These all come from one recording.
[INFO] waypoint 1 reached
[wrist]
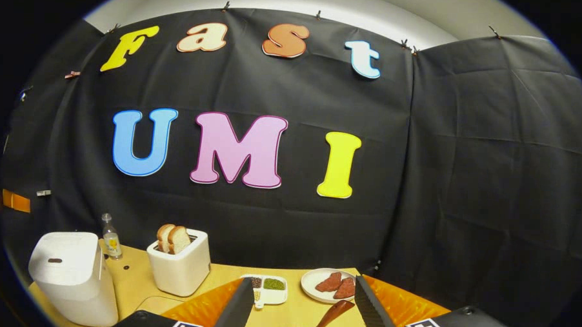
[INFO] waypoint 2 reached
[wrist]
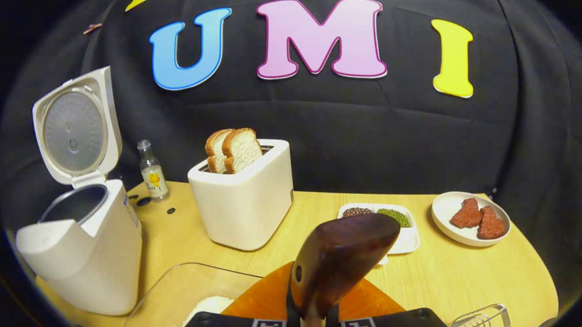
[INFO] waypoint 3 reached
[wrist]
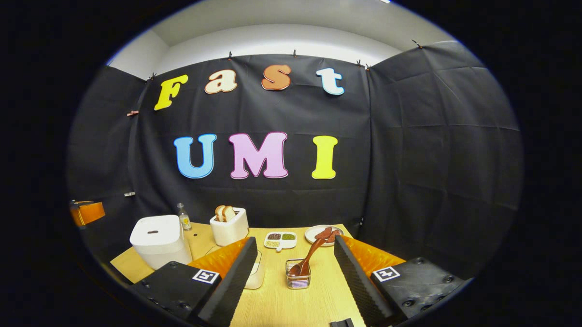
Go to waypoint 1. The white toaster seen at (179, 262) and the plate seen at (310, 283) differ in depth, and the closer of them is the white toaster.
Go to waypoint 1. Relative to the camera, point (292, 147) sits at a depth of 79.7 centimetres.
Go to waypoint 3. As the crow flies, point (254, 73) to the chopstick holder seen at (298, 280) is 132.4 centimetres.
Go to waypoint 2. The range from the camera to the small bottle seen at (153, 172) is 48.4 centimetres.
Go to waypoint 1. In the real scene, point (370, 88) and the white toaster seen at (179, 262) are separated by 108.4 centimetres, point to point.
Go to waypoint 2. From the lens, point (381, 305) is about 7.2 centimetres away.
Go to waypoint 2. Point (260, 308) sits 7.6 centimetres from the camera.
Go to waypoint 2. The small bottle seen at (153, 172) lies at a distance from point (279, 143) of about 36.4 centimetres.
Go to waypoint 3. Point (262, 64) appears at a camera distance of 93.5 centimetres.
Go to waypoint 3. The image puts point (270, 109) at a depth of 92.3 centimetres.
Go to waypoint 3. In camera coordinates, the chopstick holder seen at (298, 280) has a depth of 33.4 centimetres.
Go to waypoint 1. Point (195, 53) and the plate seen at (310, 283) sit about 114.3 centimetres from each other.
